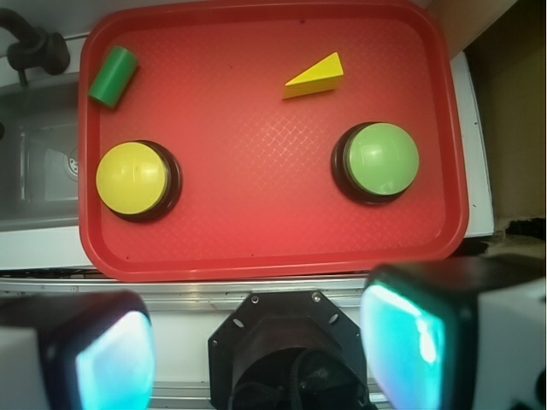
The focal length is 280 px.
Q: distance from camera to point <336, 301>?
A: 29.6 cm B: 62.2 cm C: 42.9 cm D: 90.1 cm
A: A
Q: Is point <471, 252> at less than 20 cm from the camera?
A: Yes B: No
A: B
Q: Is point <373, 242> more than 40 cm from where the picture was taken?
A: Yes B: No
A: B
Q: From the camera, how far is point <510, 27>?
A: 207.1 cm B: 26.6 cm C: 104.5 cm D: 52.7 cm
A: B
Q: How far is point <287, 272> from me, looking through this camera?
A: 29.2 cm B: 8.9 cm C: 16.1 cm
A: A
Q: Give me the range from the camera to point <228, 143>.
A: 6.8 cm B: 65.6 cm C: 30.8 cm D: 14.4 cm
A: C
